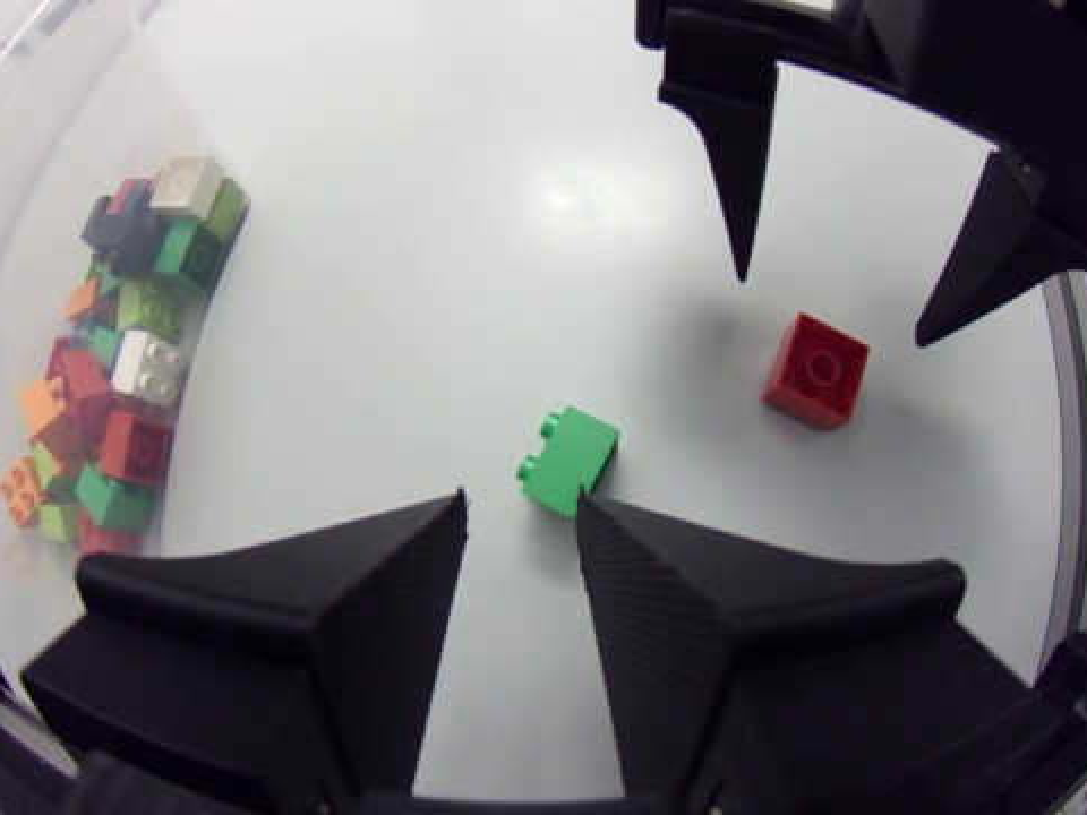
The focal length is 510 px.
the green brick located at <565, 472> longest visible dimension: 31 mm
